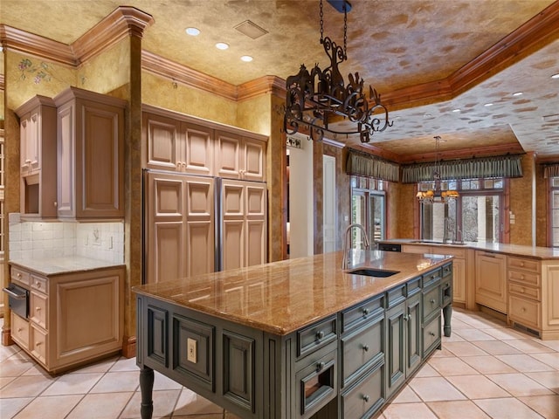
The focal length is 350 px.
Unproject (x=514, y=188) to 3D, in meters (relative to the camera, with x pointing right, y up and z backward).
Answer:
(5.09, 0.44, -7.48)

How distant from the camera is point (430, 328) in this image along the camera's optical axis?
3.09 metres

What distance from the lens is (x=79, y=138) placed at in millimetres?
2957

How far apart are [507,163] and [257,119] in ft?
19.4

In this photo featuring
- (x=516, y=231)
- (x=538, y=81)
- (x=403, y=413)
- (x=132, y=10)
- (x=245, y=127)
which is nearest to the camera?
(x=403, y=413)

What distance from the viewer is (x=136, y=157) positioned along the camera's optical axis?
3189 millimetres

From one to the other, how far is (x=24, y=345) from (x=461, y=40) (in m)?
4.96

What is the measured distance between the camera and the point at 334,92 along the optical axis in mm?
2170

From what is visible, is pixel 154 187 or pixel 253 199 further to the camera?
pixel 253 199

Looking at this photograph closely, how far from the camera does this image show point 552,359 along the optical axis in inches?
129

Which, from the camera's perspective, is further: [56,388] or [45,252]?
[45,252]

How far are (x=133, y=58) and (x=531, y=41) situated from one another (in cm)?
349

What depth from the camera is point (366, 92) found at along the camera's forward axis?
4.79m

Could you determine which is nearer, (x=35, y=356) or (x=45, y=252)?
(x=35, y=356)

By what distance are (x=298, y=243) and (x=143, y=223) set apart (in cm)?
272

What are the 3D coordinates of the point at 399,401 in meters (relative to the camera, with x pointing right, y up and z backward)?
(0.87, -1.38, -2.50)

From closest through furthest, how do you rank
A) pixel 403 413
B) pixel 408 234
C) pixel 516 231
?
pixel 403 413
pixel 516 231
pixel 408 234

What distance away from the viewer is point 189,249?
3643 mm

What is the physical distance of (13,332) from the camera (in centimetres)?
342

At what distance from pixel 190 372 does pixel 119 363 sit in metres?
1.73

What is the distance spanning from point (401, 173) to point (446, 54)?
5687 mm

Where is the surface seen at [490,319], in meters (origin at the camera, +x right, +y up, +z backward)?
(2.76, -1.43, -4.53)

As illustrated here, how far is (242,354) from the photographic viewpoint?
5.09 feet
